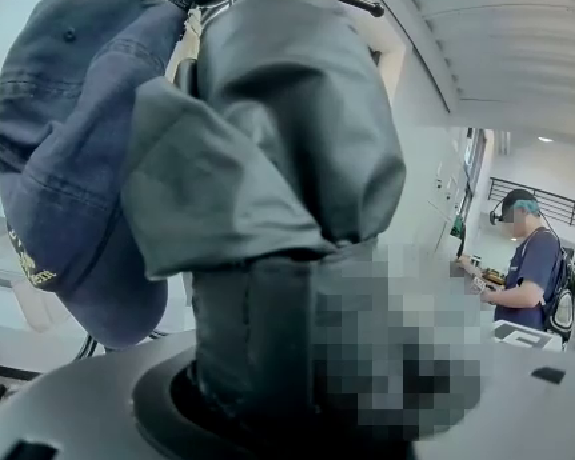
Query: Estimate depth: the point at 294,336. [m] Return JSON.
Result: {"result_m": 0.072}
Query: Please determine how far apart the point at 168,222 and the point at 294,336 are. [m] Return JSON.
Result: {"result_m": 0.070}
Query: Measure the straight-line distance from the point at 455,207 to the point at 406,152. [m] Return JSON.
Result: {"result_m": 0.776}
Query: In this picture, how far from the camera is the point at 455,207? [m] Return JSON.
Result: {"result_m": 1.334}
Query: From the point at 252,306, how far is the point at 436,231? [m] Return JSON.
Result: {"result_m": 1.553}
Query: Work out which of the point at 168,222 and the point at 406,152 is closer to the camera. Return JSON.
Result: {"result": "point at 168,222"}
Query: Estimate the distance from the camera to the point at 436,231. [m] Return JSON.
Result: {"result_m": 1.203}
